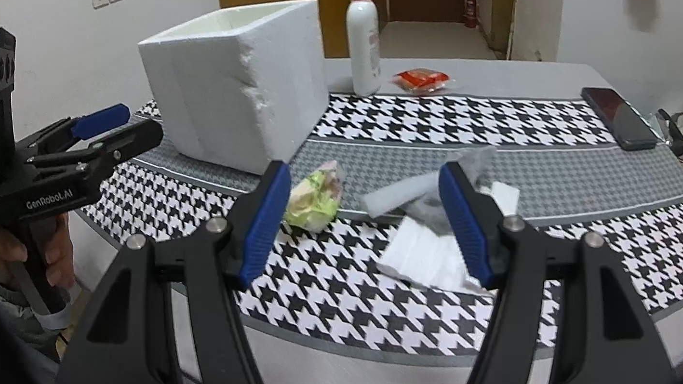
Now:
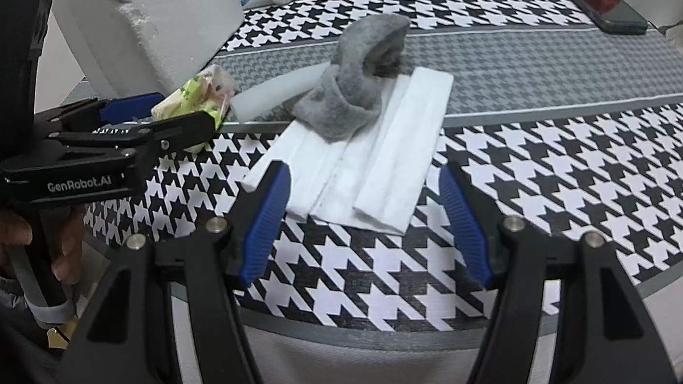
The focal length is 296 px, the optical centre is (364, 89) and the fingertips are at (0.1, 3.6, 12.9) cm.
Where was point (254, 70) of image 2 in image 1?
[355, 163]
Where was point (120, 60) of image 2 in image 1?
[224, 130]
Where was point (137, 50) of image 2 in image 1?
[252, 129]
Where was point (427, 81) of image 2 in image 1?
[503, 193]
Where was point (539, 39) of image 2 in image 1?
[575, 158]
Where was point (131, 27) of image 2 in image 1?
[253, 109]
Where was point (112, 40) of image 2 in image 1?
[220, 111]
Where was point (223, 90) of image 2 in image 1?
[340, 182]
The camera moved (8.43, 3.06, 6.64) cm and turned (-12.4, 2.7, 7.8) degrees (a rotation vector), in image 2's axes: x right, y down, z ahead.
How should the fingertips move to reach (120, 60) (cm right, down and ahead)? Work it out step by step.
Same point in image 1: (224, 130)
Lens distortion: too large to triangulate
Depth ≈ 21.9 cm
Right of the camera ≈ -24.2 cm
Down from the camera ≈ -2.8 cm
From the fingertips = (right, down, depth) - fingertips = (-24.2, -2.8, 21.9) - (0.1, 3.6, 12.9) = (-24.3, -6.4, 9.0) cm
Between the fingers? no
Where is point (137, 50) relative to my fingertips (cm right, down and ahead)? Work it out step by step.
Same point in image 1: (252, 129)
Lens distortion: too large to triangulate
Depth ≈ 20.7 cm
Right of the camera ≈ -20.5 cm
Down from the camera ≈ -3.5 cm
From the fingertips = (right, down, depth) - fingertips = (-20.5, -3.5, 20.7) - (0.1, 3.6, 12.9) = (-20.6, -7.1, 7.8) cm
Between the fingers? no
